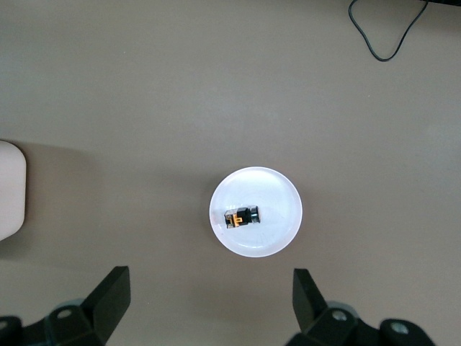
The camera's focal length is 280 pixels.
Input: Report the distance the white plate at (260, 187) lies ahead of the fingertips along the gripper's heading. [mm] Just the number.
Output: 402
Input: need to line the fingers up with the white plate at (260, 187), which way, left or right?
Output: right
